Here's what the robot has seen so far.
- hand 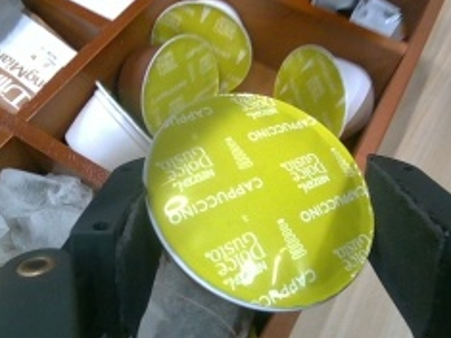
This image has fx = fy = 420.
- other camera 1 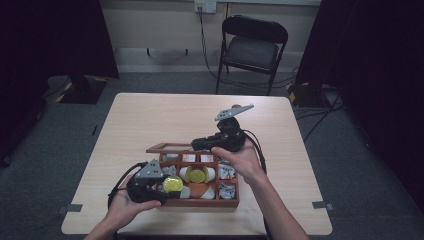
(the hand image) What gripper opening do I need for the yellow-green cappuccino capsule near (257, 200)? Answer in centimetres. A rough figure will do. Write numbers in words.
Five centimetres
